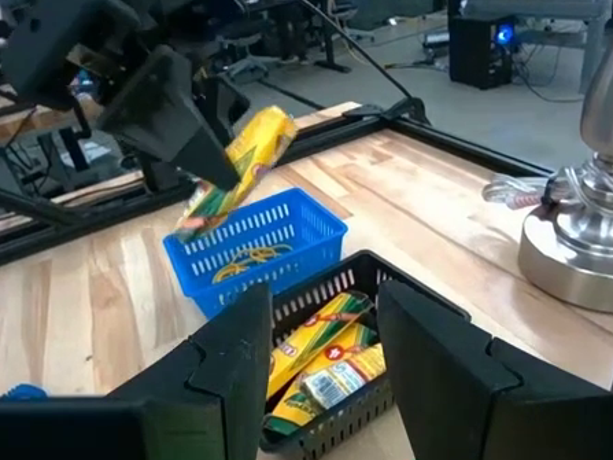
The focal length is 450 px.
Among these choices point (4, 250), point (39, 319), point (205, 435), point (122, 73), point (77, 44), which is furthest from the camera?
point (4, 250)

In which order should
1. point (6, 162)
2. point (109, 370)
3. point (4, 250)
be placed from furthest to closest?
1. point (6, 162)
2. point (4, 250)
3. point (109, 370)

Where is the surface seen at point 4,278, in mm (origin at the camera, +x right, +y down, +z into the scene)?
(-377, 60, 542)

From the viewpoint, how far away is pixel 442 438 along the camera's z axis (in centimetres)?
7.3

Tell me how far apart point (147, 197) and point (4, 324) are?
0.801 ft

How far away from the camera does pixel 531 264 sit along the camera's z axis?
1.253 feet

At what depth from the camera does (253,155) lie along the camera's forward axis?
250 millimetres

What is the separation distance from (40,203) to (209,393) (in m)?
0.608

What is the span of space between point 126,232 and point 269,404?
0.376 meters

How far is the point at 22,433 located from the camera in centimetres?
3.5

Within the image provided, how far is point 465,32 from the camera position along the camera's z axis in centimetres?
325.2

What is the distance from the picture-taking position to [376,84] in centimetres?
355.7

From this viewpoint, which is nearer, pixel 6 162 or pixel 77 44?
pixel 77 44

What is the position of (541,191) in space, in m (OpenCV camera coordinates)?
(0.213, -0.035, 0.414)

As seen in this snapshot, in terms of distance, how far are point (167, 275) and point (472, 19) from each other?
3.332m

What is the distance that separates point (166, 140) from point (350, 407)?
7.41 inches

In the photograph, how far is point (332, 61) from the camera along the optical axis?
429.0 cm

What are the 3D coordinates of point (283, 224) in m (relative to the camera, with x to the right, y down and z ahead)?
(-0.026, -0.006, 0.487)

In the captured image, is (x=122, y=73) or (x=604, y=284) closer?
(x=122, y=73)

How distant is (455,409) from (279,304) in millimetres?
279

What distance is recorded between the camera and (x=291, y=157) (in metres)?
0.694

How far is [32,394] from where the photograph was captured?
358mm
